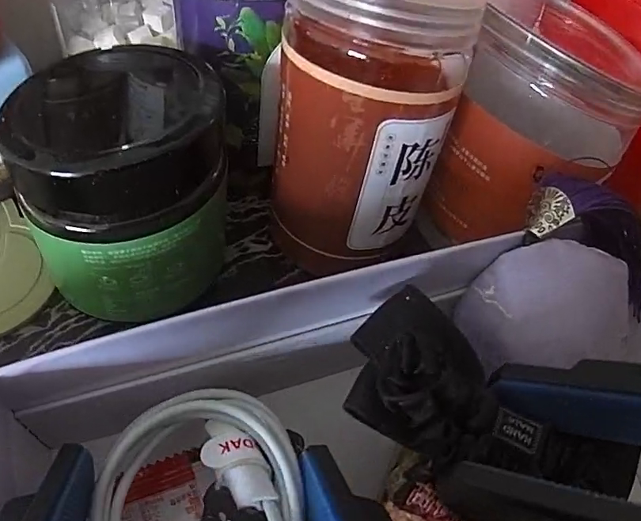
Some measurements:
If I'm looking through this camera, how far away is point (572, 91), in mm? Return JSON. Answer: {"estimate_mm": 142}
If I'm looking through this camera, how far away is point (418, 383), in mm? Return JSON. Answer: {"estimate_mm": 113}
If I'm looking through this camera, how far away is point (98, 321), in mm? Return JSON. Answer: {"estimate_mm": 169}
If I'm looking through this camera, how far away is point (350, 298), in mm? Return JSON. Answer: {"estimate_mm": 136}
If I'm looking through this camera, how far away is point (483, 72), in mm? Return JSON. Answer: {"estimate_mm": 157}
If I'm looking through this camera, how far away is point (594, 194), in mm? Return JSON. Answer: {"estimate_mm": 149}
